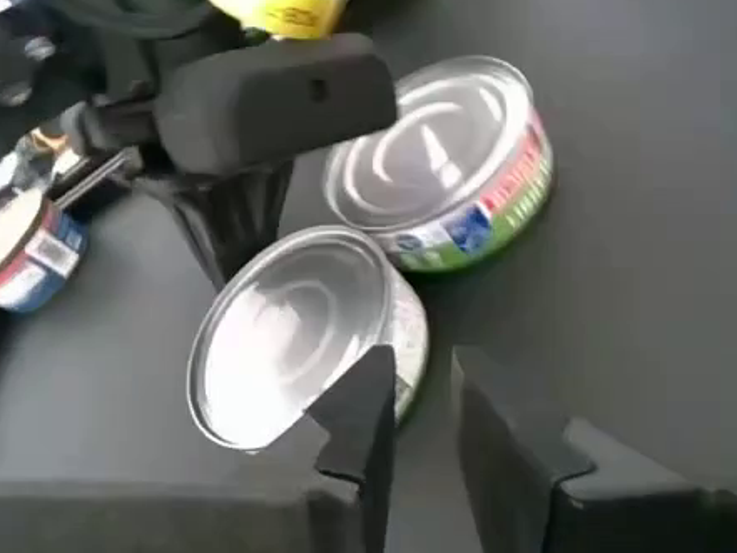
Prompt: Distance of the surface at column 518, row 350 from the lens? [centimeters]
Response: 17.2 cm

Prompt: From the camera's viewpoint, is the surface at column 142, row 339 closer in than the surface at column 216, row 326? Answer yes or no.
Response: no

Prompt: Given 44 cm, is the surface at column 485, row 116 nearer the camera than that? Answer yes or no.
Response: yes

Prompt: So how far away from us is the surface at column 47, row 396 in this picture? [centimeters]
Response: 31.7 cm

Prompt: What's the distance to the surface at column 647, row 351 from the camera position? [centimeters]
Response: 15.0 cm

Prompt: Camera distance of the surface at column 201, row 256? [centimeters]
Response: 23.4 cm

